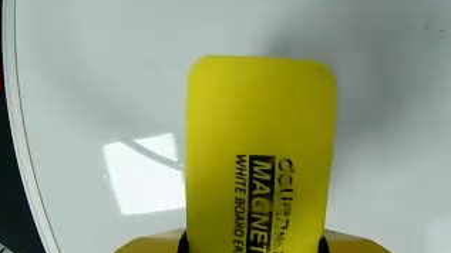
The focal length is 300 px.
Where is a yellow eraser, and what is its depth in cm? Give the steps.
Position in the image: (261, 112)
Edge pixels: (186, 193), (327, 199)
Size in the image = √((327 - 186)² + (199 - 193)²) = 141 px
Physical size ≈ 4.7 cm
Depth = focal length · physical size / size in the image = 300 · 4.7 / 141 = 10.0 cm
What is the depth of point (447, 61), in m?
0.200
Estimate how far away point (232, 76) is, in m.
0.095
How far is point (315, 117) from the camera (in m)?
0.097
